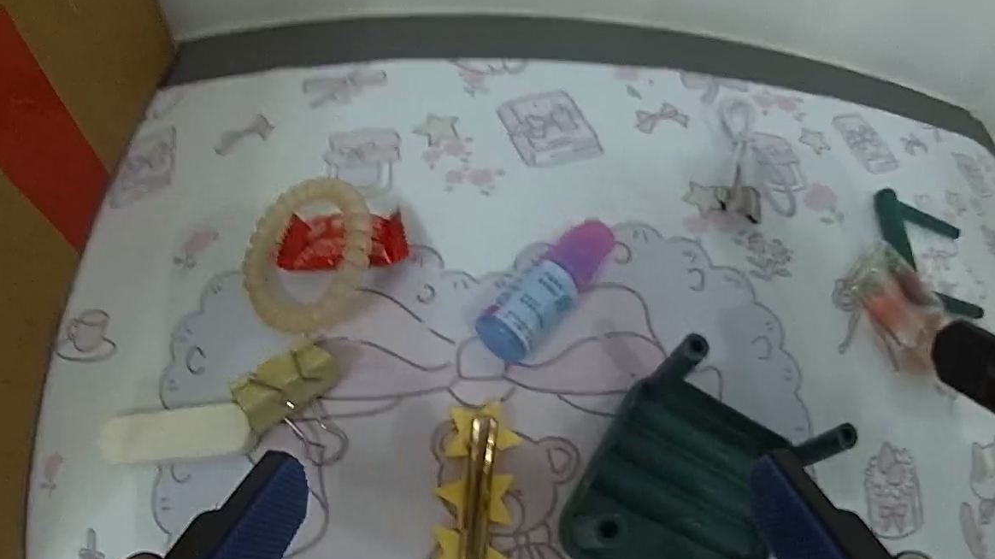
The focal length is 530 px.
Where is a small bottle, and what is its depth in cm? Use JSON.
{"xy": [548, 289], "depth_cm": 16.3}
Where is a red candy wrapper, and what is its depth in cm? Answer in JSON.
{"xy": [314, 243], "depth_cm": 16.4}
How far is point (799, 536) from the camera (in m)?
0.083
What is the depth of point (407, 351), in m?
0.168
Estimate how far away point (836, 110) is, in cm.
25.7
